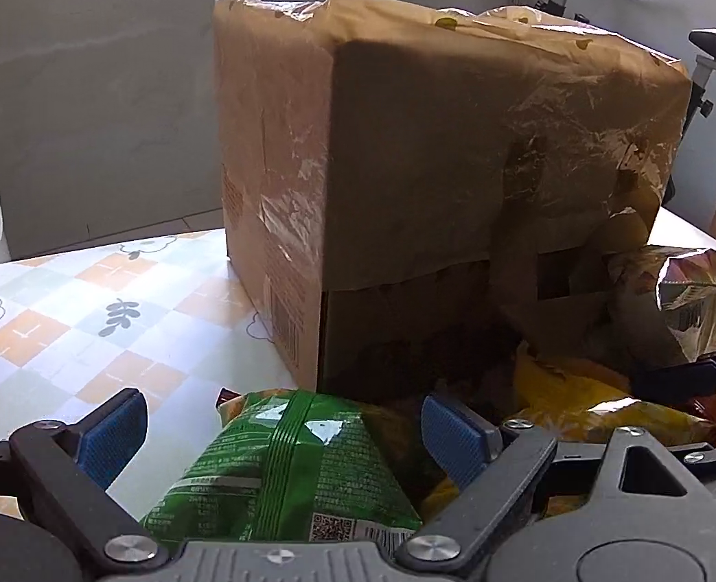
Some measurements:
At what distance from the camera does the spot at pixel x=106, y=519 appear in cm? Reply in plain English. I'd say 6.0 centimeters.
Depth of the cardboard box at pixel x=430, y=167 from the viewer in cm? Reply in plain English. Maybe 22.9 centimeters.
